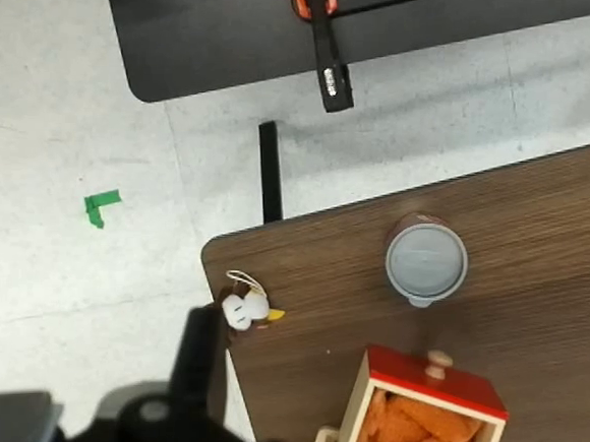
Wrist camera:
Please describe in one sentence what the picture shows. The picture shows an overhead view of a wooden-topped table holding a round lidded container, a small white toy with a loop, and an open box with orange contents, with part of a black surface and a pale floor also visible.
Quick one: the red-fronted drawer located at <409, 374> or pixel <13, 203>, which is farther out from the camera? pixel <13, 203>
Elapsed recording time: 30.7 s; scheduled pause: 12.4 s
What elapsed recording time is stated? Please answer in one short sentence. The stated elapsed recording time is 30.7 seconds.
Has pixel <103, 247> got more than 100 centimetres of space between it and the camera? yes
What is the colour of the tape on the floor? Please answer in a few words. Bright green
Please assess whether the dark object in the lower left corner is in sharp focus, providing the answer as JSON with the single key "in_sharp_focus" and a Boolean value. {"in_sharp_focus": false}
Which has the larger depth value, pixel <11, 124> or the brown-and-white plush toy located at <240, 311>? pixel <11, 124>
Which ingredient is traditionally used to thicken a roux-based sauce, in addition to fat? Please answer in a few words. Wheat flour
